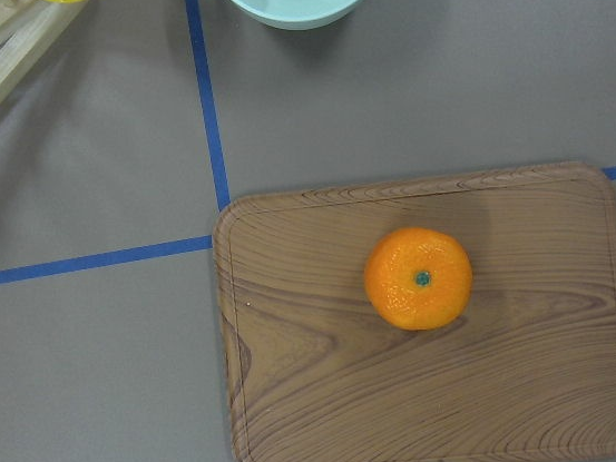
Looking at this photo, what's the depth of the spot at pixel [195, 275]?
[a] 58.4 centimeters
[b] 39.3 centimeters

b

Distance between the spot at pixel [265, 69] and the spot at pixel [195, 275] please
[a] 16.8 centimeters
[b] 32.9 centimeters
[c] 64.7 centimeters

a

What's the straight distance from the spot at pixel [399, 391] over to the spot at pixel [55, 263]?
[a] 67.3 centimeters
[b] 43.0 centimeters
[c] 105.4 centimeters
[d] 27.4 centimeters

d

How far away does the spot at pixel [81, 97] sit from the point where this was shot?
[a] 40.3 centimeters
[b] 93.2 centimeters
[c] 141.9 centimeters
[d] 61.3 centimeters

a

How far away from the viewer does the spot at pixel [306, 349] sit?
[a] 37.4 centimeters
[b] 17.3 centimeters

a

